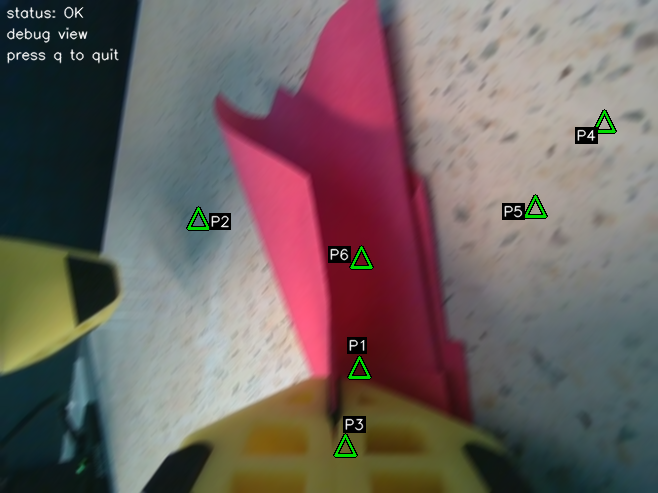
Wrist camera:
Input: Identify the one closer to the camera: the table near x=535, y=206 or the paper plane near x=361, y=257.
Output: The table.
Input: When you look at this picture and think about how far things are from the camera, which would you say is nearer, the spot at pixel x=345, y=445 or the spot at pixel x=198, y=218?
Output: The spot at pixel x=345, y=445.
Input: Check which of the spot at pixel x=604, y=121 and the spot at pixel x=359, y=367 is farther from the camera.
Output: The spot at pixel x=359, y=367.
